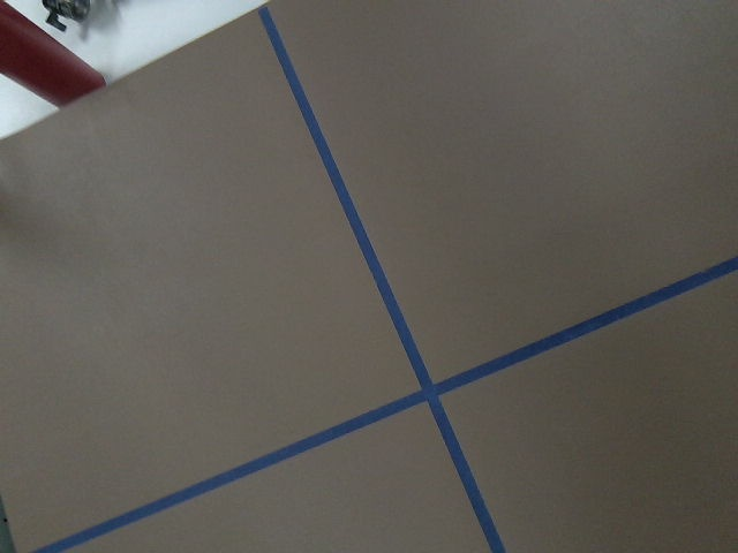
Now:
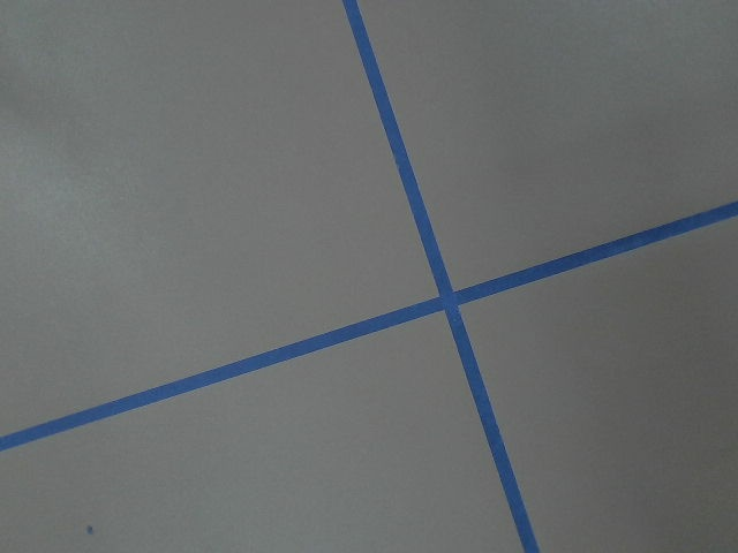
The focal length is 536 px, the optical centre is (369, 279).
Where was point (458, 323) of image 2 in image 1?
[440, 411]
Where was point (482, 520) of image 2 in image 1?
out of view
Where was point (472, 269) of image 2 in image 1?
[446, 363]
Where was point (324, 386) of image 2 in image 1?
[334, 473]
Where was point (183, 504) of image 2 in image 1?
out of view
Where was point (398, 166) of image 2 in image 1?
[377, 283]
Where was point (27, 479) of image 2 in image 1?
out of view
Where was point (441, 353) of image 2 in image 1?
[427, 437]
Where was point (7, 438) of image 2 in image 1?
out of view
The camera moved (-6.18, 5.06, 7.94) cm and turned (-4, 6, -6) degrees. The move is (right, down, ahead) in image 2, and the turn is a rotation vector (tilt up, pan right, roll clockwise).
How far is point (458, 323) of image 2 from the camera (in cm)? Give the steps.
Same point in image 1: (440, 411)
Lens distortion: small
Corrected for the turn = (440, 411) rotated by (4, -6, 6) degrees = (371, 375)
Disparity in x = 371 - 458 = -87 px
Pixels from centre = 371 - 369 = 2 px
Depth = (focal length × move right - pixels from centre × move ahead) / disparity = (536 × (-6.18) - 2 × 7.94) / (-87) = (-3312.48 - 15.88) / (-87) = -3328.36 / (-87) = 38.3 cm
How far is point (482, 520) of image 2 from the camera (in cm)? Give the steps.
Same point in image 1: out of view, so can't triangulate
Depth ≈ 36.8 cm
